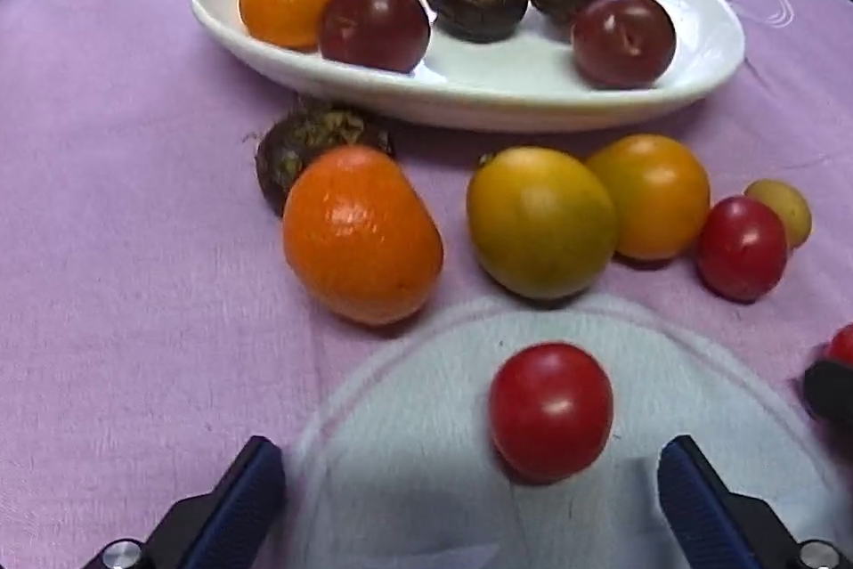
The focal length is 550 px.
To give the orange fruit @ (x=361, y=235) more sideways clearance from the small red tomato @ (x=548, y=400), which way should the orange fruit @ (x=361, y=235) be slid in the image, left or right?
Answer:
Left.
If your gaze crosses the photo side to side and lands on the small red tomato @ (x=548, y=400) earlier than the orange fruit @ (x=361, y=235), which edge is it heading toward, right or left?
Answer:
Left.
